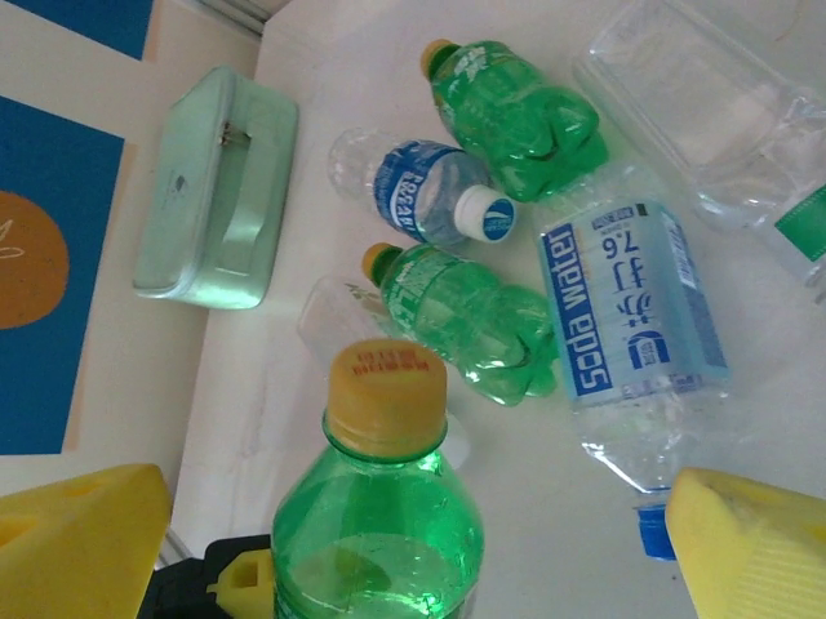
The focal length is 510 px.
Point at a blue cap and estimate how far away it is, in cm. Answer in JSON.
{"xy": [652, 516], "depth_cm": 19.4}
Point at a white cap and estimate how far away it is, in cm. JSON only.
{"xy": [485, 212], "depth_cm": 28.1}
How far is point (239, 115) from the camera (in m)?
0.523
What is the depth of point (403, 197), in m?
0.309
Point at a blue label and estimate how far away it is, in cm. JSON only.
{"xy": [403, 173], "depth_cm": 31.2}
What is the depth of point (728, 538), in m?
0.077
